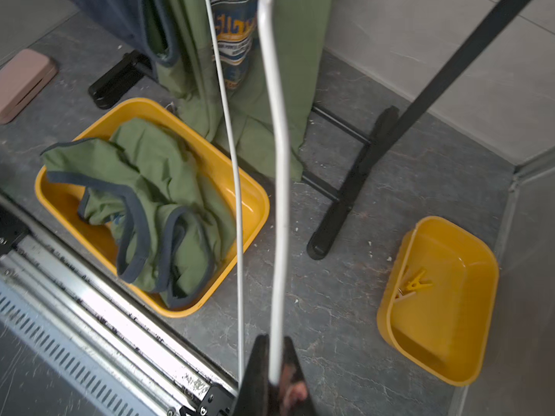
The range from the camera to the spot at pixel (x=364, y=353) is 469 millimeters.
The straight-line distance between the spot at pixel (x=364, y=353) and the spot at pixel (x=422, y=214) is 300 millimeters.
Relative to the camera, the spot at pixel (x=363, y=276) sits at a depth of 512 millimeters.
